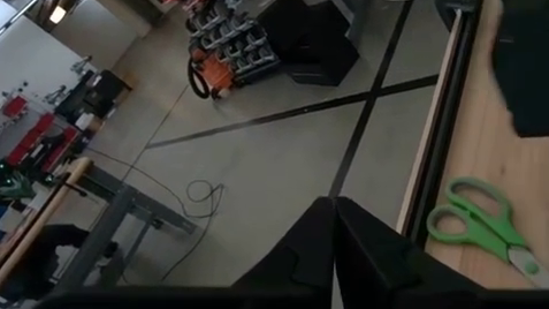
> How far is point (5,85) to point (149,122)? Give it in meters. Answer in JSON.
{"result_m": 1.65}
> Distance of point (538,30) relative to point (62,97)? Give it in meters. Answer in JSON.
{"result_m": 5.48}
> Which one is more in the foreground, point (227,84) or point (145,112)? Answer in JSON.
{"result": "point (227,84)"}
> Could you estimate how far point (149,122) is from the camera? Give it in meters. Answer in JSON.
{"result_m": 4.80}
